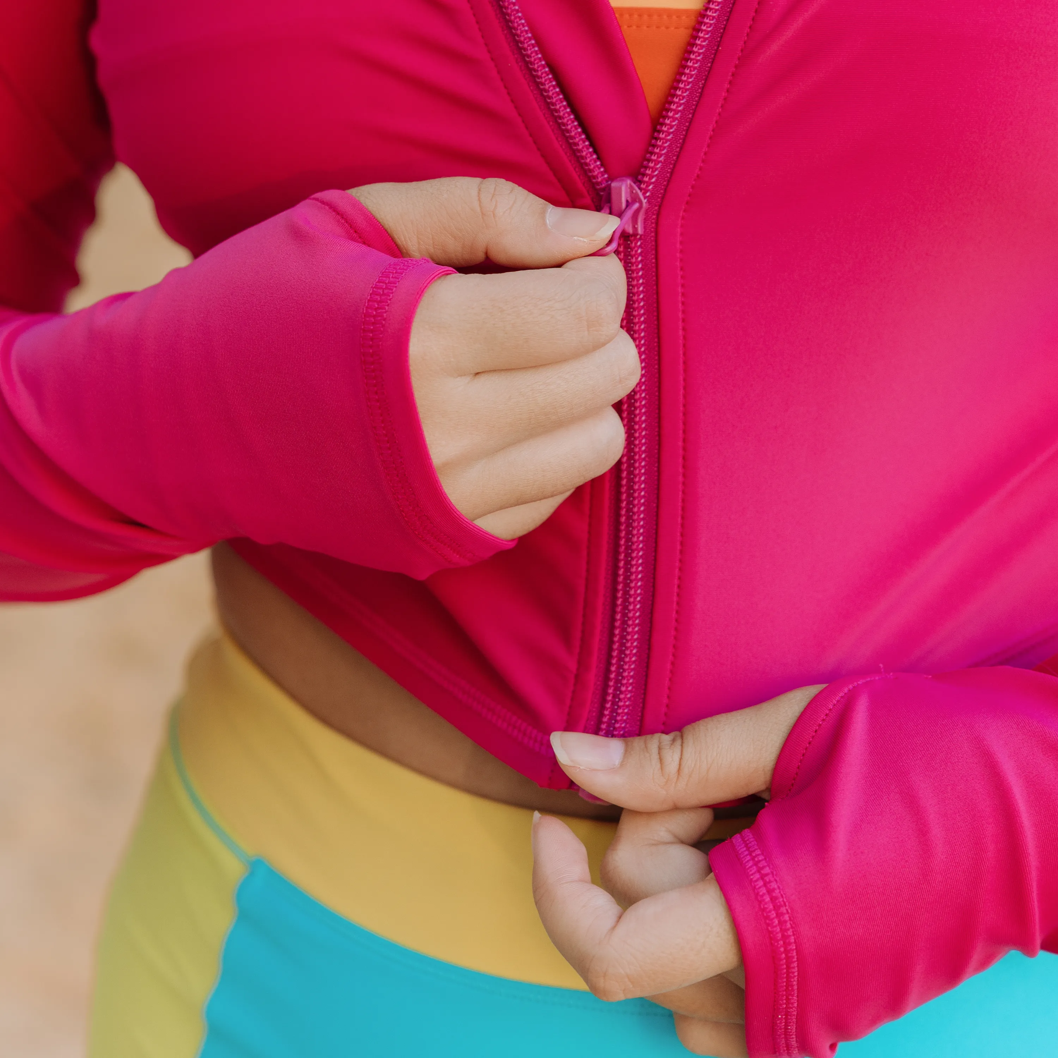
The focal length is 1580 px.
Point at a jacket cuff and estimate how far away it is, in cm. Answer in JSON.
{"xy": [399, 403], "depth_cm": 39.0}
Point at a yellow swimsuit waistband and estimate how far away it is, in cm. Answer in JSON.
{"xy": [366, 824], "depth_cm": 48.3}
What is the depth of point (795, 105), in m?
0.410
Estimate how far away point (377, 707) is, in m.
0.485
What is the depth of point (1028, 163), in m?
0.409
